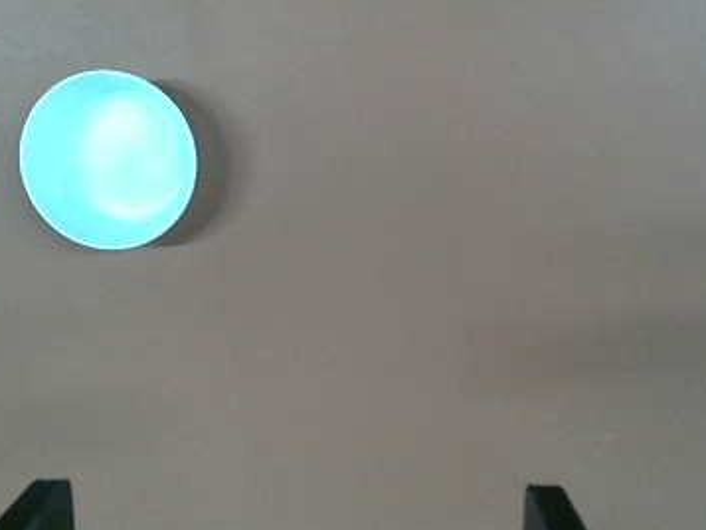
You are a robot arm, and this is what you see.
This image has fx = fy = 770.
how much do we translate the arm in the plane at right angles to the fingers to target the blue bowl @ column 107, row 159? 0.163 metres to the left, 0.060 metres up
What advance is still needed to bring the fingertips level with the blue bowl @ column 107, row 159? 0.393 metres
